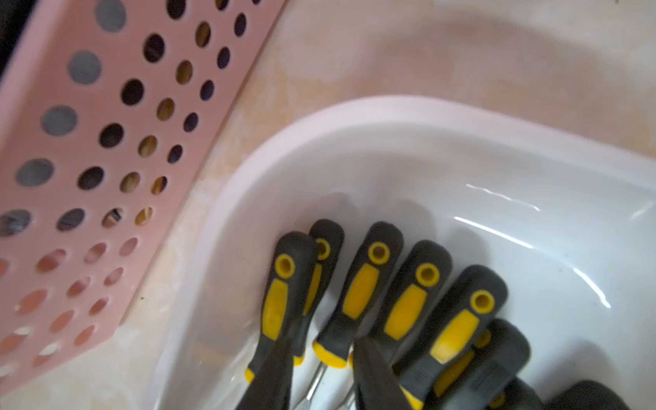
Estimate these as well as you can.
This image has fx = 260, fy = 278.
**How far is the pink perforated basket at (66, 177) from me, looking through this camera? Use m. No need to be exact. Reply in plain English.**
It's about 0.07 metres away.

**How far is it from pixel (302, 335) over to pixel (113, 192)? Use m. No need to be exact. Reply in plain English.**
I get 0.09 metres.

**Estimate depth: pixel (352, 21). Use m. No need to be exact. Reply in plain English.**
Maybe 0.13 metres.

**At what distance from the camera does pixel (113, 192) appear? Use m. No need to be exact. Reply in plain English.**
Estimated at 0.09 metres.

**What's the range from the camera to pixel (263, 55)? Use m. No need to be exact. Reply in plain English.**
About 0.13 metres from the camera.

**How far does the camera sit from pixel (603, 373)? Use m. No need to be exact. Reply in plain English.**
Around 0.11 metres.

